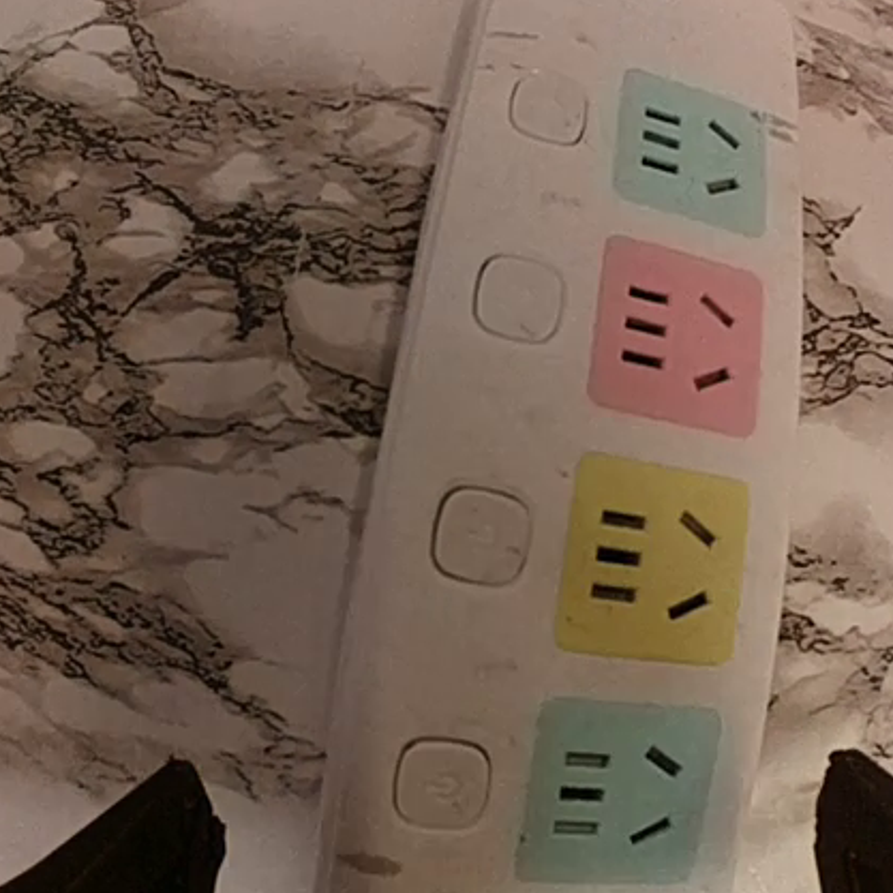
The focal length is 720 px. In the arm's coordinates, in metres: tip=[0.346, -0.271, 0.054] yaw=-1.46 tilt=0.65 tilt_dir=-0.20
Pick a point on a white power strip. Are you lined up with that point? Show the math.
White power strip: at (517, 547)
Where the gripper would land if it went straight down: (491, 776)
Offset right in the image ≈ 0.004 m
Offset up in the image ≈ 0.039 m
Image right, in the arm's axes = (cos(yaw), sin(yaw)) = (cos(-1.46), sin(-1.46)) = (0.111, -0.994)
Image up, in the arm's axes = (-sin(yaw), cos(yaw)) = (0.994, 0.111)
Move = offset right * image right + offset up * image up = 0.004 * (0.111, -0.994) + 0.039 * (0.994, 0.111) = (0.039, 0.000) m
Goal = tip + move = (0.346, -0.271) + (0.039, 0.000) = (0.385, -0.271) m
Length of the move = sqrt(0.039^2 + 0.000^2) = 0.039 m
Lined up (within 0.02 m)? 0.039 >= 0.02, so no
